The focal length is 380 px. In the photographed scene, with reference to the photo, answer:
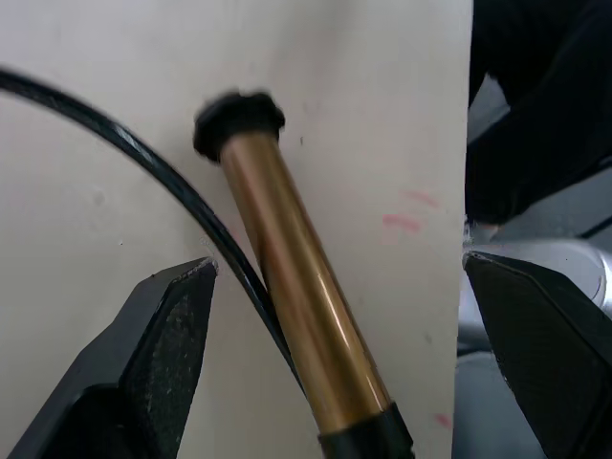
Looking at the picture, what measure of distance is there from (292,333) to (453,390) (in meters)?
0.103

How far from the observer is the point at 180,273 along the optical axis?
3.25 inches

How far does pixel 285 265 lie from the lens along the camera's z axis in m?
0.142

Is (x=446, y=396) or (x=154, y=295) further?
(x=446, y=396)

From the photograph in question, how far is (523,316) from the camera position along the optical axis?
0.256 feet

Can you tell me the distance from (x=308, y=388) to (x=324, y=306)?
2.8 centimetres

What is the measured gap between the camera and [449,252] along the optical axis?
220 millimetres

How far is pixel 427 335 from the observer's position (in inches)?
7.61

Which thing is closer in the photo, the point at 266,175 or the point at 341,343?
the point at 341,343

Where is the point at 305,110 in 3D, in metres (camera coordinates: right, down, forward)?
(-0.002, -0.075, 0.236)

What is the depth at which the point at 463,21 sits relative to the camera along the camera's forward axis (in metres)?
0.318

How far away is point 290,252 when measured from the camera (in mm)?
144

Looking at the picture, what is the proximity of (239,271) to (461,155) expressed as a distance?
183mm

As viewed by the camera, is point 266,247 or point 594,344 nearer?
point 594,344

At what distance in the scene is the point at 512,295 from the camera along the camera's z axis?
0.082m

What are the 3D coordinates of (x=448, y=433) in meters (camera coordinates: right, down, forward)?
(0.066, 0.097, 0.177)

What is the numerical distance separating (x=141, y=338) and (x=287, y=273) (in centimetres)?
8.1

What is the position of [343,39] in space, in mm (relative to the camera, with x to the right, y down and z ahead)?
(26, -138, 272)

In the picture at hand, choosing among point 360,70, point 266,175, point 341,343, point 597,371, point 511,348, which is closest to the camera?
point 597,371

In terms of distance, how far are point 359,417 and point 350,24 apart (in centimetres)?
26.8

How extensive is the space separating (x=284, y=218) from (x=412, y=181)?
0.377ft

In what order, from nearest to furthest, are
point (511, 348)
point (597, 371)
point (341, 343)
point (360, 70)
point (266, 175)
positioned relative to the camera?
point (597, 371) < point (511, 348) < point (341, 343) < point (266, 175) < point (360, 70)

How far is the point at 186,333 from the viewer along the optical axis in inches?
3.11
